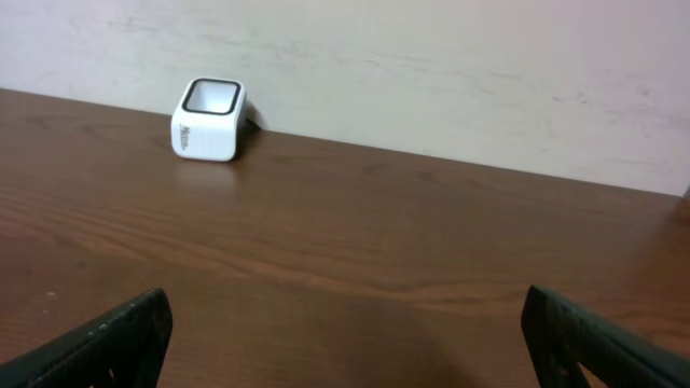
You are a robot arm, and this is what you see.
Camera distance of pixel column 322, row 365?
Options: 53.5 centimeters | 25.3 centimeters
25.3 centimeters
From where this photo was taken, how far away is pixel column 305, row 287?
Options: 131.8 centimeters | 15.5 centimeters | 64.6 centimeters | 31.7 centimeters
31.7 centimeters
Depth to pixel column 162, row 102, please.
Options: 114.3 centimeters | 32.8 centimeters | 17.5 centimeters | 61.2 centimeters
61.2 centimeters
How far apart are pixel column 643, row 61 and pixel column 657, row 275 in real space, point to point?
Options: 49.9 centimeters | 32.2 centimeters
32.2 centimeters
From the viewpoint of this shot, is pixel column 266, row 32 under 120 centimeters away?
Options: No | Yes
Yes
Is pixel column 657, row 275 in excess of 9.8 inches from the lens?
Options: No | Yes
Yes
